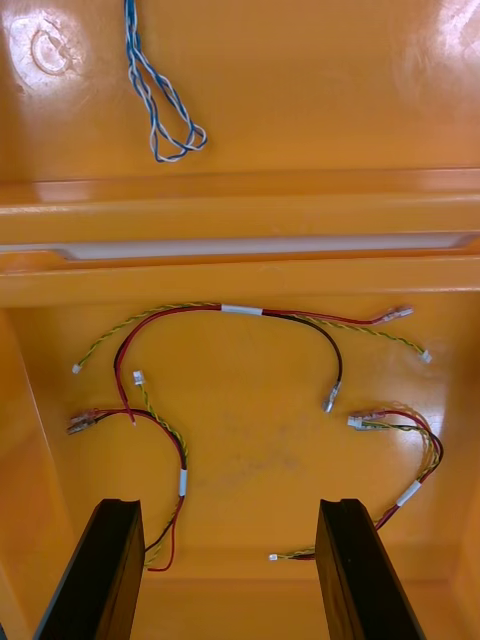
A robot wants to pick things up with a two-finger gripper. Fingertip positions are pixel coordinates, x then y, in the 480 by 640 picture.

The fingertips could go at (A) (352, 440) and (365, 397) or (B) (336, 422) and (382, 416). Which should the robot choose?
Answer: A

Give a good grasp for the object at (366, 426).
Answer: [[340, 448], [380, 388]]

